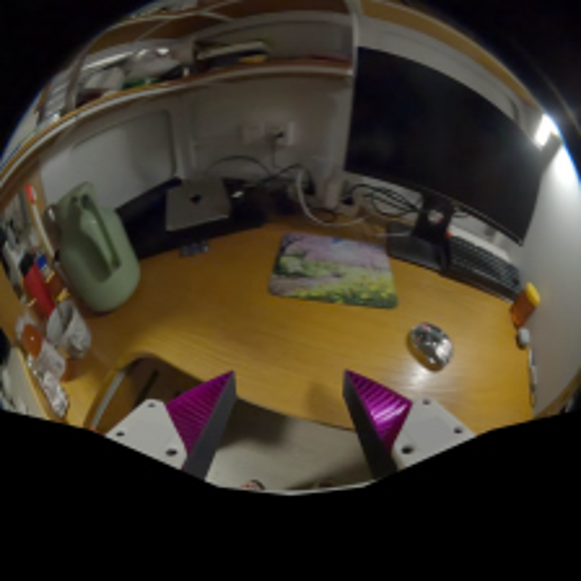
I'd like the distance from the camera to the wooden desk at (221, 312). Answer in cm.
40.2 cm
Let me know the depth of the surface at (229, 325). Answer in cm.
38.4 cm
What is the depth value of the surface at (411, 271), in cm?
50.8 cm
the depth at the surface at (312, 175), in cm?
64.1 cm
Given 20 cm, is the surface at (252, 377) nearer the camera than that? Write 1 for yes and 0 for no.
0
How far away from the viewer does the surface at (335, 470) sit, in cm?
80.5 cm
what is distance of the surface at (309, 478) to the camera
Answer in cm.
77.9 cm
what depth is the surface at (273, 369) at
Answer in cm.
33.5 cm
